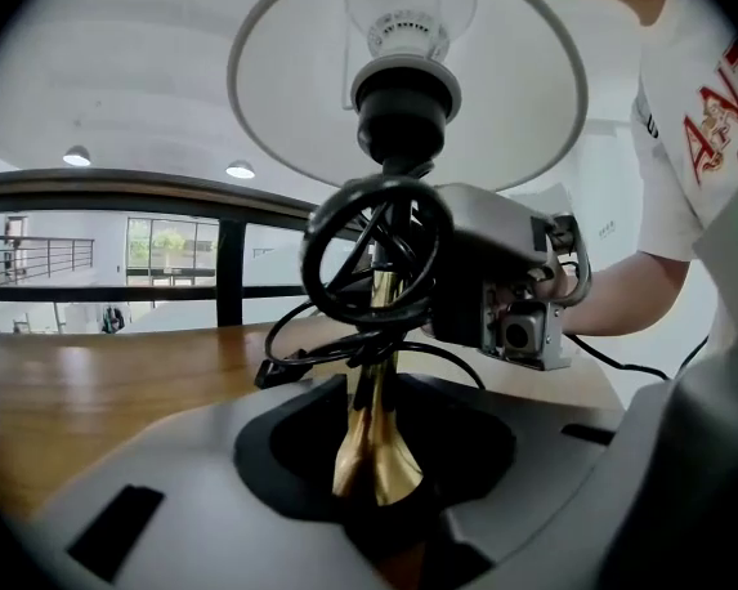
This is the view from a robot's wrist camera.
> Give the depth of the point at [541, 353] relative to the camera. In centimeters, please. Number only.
10.7
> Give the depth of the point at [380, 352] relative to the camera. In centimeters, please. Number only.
9.0
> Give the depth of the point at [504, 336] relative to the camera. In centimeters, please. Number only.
13.2
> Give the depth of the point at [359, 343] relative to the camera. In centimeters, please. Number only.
9.0
